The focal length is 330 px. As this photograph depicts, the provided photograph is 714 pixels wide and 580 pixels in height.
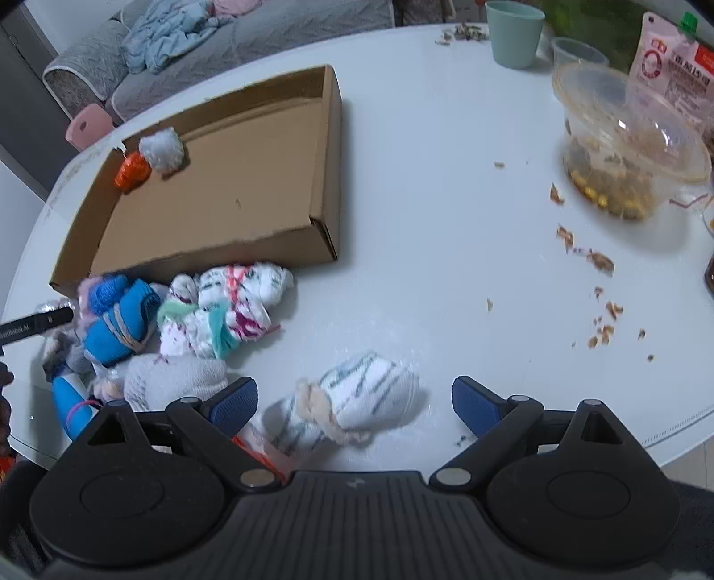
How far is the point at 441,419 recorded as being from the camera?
0.18 m

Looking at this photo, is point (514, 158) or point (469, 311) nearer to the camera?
point (469, 311)

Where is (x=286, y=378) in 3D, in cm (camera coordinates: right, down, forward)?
(-4.4, 4.7, 21.0)

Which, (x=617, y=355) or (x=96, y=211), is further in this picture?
(x=96, y=211)

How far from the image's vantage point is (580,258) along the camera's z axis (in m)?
0.20

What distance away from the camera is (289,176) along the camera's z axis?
0.918ft

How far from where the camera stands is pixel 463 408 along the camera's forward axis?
0.407 feet

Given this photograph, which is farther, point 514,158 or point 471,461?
point 514,158

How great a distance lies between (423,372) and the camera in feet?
0.63

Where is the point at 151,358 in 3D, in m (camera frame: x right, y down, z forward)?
(-0.138, 0.035, 0.194)

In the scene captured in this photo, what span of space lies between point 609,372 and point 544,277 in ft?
0.26

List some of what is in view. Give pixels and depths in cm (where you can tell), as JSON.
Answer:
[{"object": "clear food bowl", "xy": [629, 164]}, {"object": "white striped rolled sock", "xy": [352, 410], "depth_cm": 13.5}, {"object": "shallow cardboard box", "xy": [222, 196], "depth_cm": 29.1}, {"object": "snack packet", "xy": [670, 67]}, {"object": "green cup", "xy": [512, 33]}]

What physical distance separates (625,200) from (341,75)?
35.0cm

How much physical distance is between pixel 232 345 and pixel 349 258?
10.1 cm

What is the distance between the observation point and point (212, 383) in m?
0.17

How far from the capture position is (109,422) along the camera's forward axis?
7.1cm

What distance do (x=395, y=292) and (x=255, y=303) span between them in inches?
3.63

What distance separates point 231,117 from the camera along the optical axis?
12.96 inches
